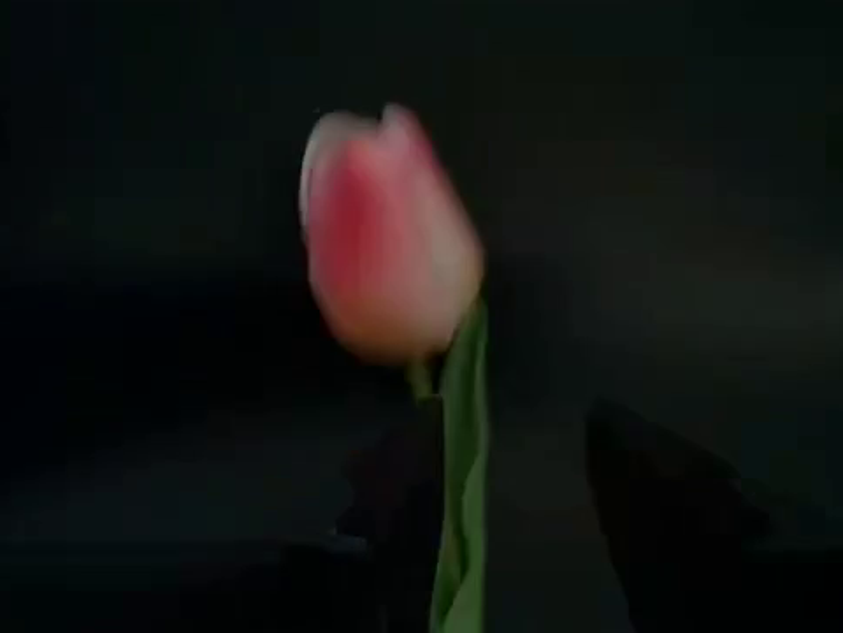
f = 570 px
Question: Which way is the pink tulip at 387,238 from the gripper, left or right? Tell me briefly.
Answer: Left, judging by the image.

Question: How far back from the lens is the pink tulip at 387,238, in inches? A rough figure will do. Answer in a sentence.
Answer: The depth is 5 in.

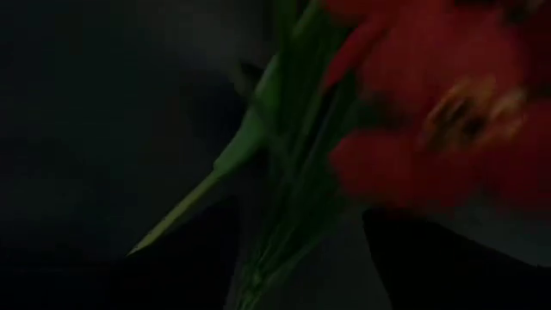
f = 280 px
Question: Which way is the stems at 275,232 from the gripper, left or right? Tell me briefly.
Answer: Left, judging by the image.

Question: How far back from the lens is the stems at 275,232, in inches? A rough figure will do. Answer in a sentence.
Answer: The depth is 5 in.

